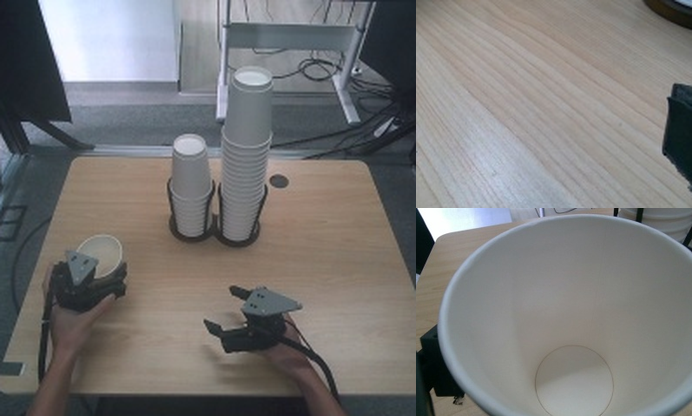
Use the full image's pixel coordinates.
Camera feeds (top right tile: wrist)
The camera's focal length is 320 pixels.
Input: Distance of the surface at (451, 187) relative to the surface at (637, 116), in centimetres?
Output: ~10.4 cm.
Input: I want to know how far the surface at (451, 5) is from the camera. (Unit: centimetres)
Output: ~25.3 cm.
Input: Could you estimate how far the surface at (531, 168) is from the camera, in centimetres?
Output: ~15.3 cm.
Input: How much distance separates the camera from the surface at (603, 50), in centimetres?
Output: ~22.5 cm.
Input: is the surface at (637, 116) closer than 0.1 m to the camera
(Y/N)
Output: N.
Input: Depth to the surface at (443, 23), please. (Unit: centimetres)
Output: ~23.3 cm.
